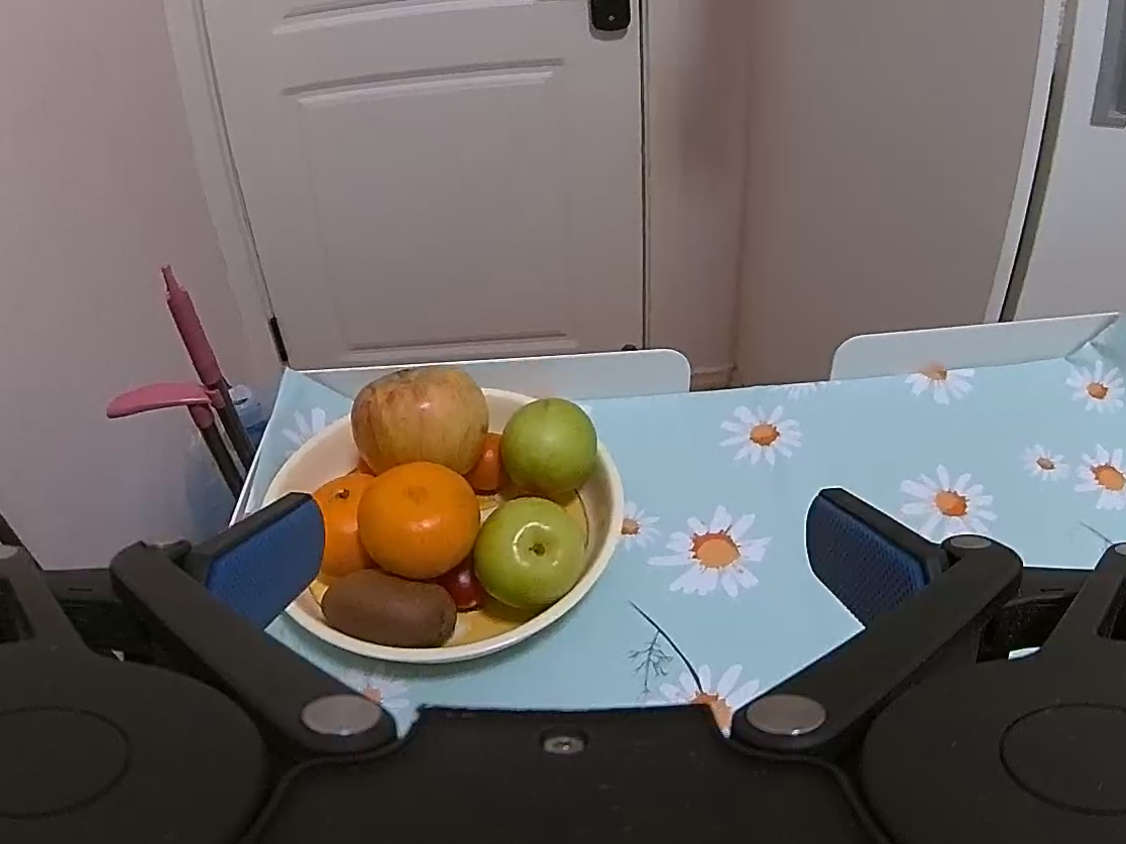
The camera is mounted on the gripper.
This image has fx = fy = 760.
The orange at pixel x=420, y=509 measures 5.6 cm across.
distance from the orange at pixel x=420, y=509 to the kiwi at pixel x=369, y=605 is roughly 5.3 cm
